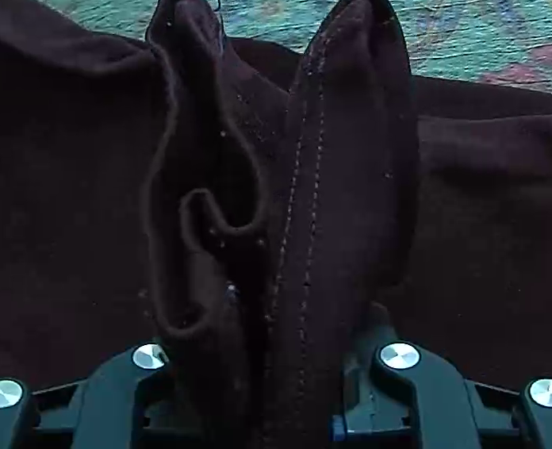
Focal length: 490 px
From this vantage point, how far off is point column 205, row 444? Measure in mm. Approximately 72 mm.
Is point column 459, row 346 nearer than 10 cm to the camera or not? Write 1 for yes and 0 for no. 0
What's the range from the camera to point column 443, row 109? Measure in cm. Approximately 17.8 cm.
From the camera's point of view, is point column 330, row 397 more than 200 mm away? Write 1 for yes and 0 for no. 0
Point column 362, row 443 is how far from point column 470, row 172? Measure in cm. Approximately 11.3 cm.
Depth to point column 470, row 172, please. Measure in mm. Approximately 156 mm.
